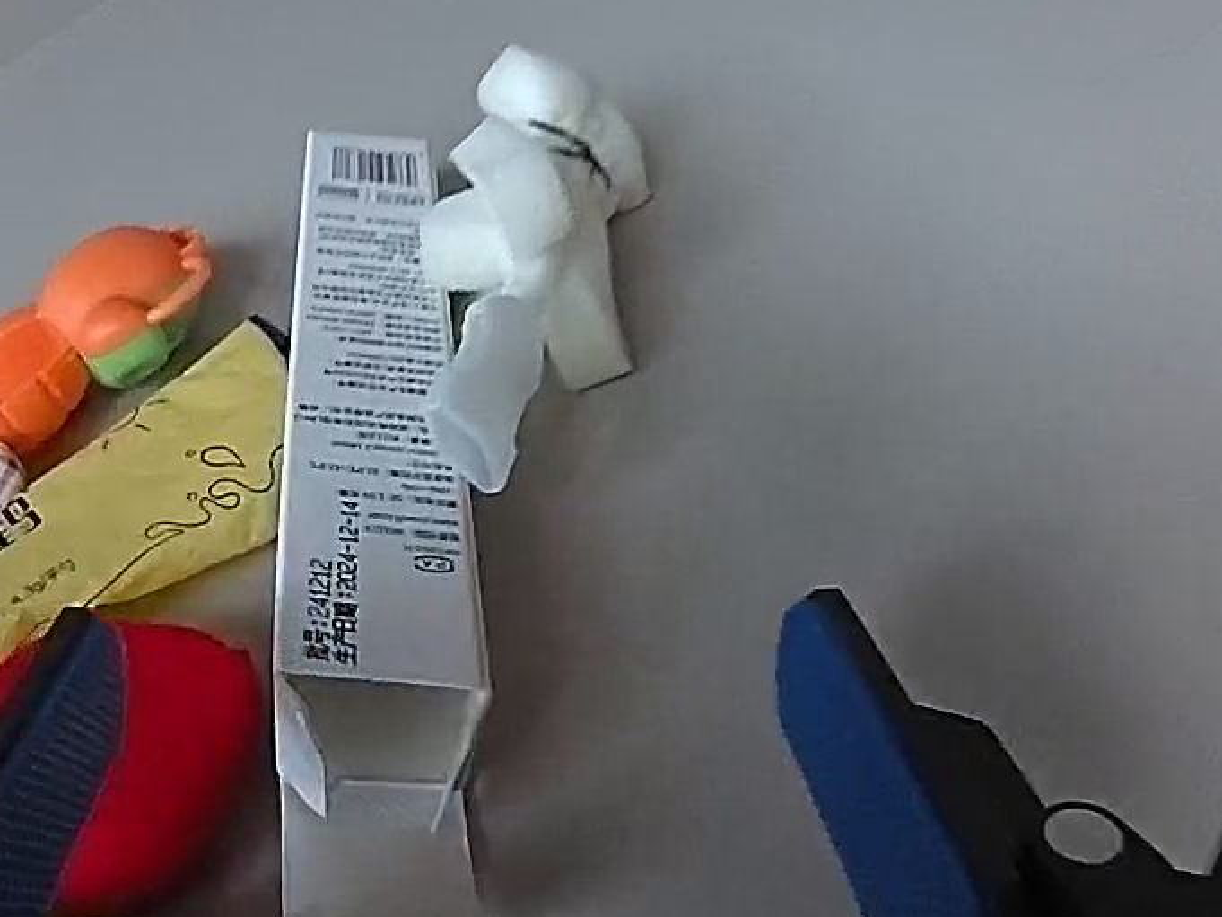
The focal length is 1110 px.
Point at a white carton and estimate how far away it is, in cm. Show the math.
Position in the image: (379, 616)
Edges: (278, 542), (472, 538)
Size in the image = sqrt((472 - 278)^2 + (542 - 538)^2) = 194 px
True size ≈ 2.6 cm
Depth = focal length * true size / size in the image = 1110 * 2.6 / 194 = 14.9 cm
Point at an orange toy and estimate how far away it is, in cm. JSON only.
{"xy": [110, 316], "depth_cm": 21.8}
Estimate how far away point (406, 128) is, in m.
0.296
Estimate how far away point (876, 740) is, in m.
0.085
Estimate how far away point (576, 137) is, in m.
0.222
